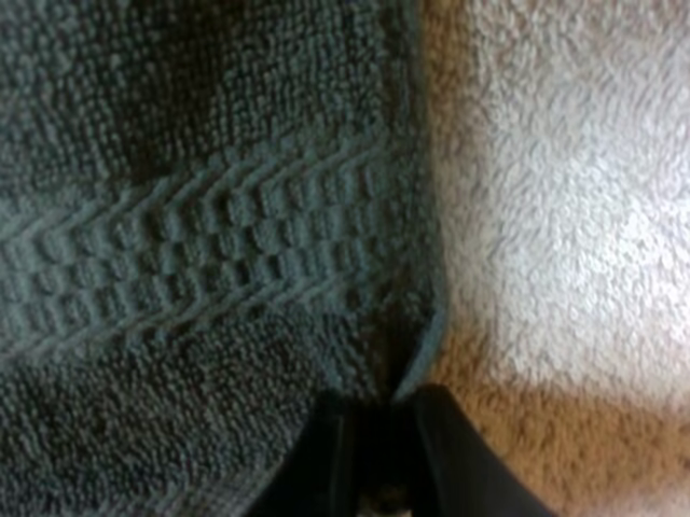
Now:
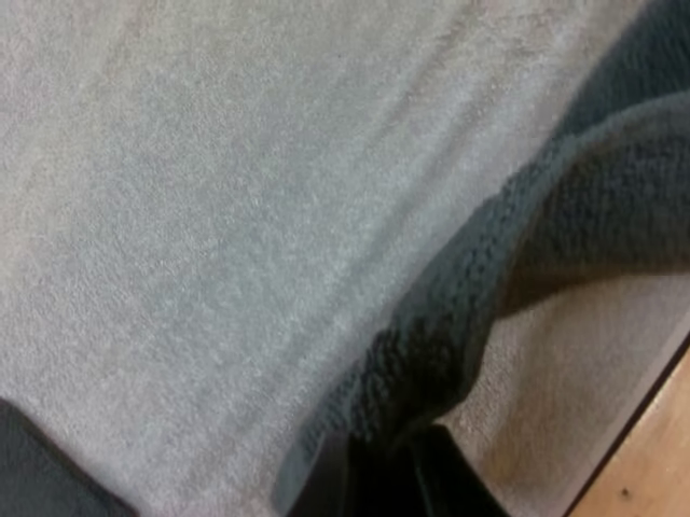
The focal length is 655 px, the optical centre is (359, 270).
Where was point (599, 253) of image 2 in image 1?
out of view
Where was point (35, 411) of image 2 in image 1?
out of view
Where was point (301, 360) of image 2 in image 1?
out of view
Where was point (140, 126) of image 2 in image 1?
out of view
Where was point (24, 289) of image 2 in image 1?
out of view
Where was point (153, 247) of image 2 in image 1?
out of view
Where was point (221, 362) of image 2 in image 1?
out of view
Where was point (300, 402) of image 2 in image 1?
out of view
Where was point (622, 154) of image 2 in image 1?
out of view
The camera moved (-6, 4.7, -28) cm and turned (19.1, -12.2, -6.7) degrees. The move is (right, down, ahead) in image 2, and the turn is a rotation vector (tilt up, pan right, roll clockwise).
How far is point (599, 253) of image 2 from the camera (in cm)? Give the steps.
Match in image 1: out of view, so can't triangulate
Estimated depth ≈ 29.2 cm
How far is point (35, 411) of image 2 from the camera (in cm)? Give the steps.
Match in image 1: out of view, so can't triangulate
Estimated depth ≈ 43.6 cm
